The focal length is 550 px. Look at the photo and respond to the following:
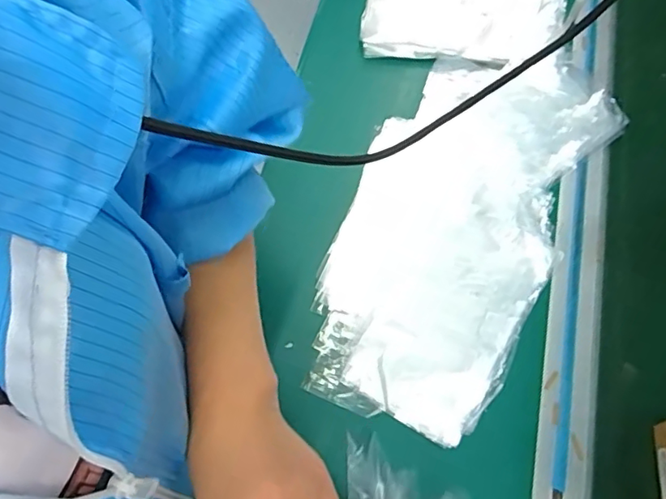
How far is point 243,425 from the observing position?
0.310m

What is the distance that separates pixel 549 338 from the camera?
19.94 inches

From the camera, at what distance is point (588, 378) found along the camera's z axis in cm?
50.0

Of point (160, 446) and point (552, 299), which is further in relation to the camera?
point (552, 299)

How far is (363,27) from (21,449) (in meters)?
0.572

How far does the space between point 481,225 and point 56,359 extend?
0.446m

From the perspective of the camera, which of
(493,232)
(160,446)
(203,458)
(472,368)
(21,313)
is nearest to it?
(21,313)

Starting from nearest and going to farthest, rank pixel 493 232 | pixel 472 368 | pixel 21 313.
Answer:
pixel 21 313 → pixel 472 368 → pixel 493 232

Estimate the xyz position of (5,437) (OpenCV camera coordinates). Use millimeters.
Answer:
(-106, 61, 176)

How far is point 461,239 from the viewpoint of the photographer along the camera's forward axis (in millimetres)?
534

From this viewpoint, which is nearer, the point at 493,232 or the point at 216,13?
the point at 216,13

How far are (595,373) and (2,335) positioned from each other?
48.7 cm

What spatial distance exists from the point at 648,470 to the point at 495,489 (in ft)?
0.432

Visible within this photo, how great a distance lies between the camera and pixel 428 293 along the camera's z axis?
51.7cm

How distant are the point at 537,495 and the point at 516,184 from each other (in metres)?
0.287

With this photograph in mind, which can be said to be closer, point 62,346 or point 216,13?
point 62,346

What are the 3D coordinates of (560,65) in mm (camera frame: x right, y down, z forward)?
(246, -200, 606)

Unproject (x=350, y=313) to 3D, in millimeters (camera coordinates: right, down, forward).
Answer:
(16, 59, 512)

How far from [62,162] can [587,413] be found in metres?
0.479

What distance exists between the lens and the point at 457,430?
47.0 cm

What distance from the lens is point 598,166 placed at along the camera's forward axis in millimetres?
585

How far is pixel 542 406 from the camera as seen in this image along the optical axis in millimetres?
484

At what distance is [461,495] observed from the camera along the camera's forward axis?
0.450m
